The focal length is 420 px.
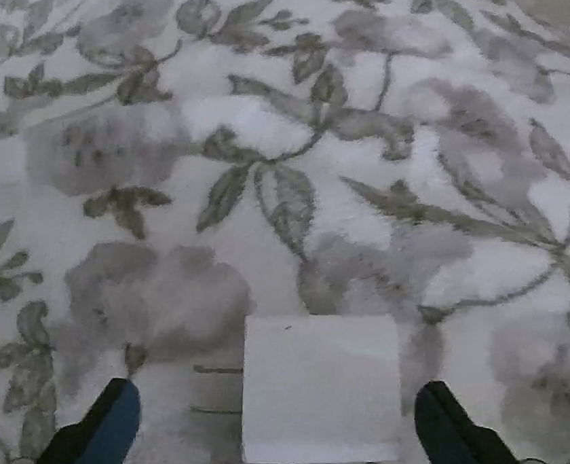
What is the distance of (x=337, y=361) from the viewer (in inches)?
4.04

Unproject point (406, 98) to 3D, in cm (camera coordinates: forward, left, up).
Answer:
(18.5, -5.7, 6.4)

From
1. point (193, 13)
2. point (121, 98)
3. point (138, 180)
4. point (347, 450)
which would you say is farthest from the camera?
point (193, 13)

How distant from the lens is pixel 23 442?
0.111 metres

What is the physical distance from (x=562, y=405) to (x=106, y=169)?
20.3 centimetres

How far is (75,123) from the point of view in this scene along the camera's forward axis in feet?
0.526

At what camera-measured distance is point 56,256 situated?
144mm

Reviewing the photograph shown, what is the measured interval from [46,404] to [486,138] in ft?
0.694

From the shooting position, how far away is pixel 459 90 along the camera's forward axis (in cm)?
19.0

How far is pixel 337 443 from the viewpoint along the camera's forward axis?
3.64 inches

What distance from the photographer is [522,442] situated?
4.55 inches

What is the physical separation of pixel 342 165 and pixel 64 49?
0.595ft

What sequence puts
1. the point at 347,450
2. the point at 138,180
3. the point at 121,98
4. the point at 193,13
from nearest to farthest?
1. the point at 347,450
2. the point at 138,180
3. the point at 121,98
4. the point at 193,13

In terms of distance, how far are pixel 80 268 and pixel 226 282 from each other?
0.057 metres

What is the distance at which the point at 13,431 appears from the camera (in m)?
0.112

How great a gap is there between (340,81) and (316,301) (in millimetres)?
108

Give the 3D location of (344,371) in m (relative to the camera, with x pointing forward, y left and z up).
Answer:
(0.101, -0.015, -0.035)

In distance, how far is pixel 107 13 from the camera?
224 millimetres

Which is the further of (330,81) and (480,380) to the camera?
(330,81)

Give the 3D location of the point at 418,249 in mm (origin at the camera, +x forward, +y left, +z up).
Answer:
(139, -46, -6)

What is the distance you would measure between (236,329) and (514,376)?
100 mm

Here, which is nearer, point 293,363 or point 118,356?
point 293,363

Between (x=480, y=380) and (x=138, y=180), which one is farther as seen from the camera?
(x=138, y=180)
